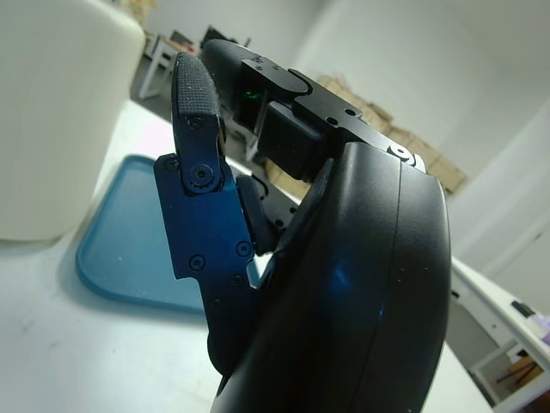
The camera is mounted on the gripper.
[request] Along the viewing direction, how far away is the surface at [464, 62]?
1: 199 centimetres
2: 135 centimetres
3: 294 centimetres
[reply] 3
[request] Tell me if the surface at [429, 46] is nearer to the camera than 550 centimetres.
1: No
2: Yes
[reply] 2
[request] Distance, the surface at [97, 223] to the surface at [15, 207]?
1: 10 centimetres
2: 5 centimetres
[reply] 2
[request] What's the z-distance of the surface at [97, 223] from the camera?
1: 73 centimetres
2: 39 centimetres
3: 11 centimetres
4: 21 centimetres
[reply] 4
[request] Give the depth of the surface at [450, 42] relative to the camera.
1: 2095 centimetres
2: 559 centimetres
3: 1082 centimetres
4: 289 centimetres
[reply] 4
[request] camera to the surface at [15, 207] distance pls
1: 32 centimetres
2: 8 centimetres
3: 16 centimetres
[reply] 3
